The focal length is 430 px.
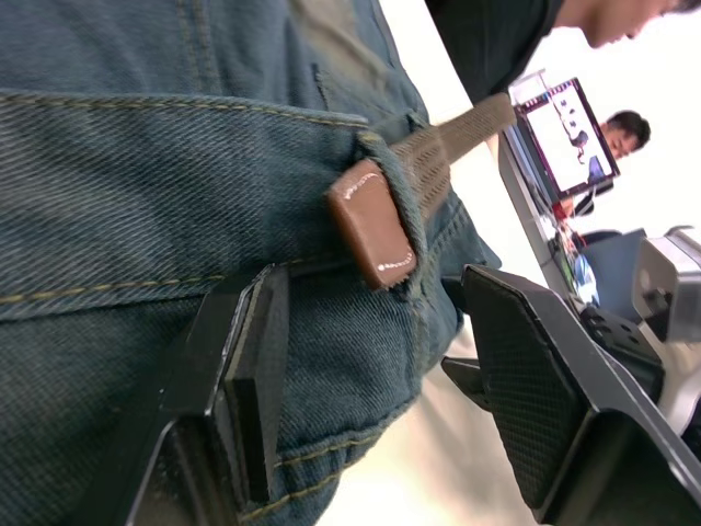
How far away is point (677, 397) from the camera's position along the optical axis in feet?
0.67

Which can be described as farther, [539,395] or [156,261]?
[156,261]

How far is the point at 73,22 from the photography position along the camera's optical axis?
9.4 cm

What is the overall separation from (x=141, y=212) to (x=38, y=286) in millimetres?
23

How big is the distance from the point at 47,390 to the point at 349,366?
0.06 metres

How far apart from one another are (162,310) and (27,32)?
6.3cm

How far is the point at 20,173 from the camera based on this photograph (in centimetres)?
7.4

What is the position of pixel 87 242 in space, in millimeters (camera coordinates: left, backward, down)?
(48, -79, -3)

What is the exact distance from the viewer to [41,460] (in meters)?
0.07

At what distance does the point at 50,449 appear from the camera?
0.07 meters

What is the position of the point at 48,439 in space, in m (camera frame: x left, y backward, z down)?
(0.048, -0.068, 0.029)

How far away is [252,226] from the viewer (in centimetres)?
9.9

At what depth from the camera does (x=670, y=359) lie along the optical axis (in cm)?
20.8

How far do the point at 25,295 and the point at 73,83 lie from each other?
47 millimetres

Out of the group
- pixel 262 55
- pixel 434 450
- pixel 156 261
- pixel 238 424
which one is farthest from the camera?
pixel 434 450

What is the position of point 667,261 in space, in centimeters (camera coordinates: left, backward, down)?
(-14.6, -19.1, 0.1)

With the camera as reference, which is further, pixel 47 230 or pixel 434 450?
pixel 434 450

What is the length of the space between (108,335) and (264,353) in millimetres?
34

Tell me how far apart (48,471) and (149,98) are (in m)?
0.07

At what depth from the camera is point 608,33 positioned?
2.745 ft

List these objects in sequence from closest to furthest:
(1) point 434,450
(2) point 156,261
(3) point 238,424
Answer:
(3) point 238,424 < (2) point 156,261 < (1) point 434,450

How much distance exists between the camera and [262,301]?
7.2cm

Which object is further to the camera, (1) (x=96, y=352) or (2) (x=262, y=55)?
(2) (x=262, y=55)
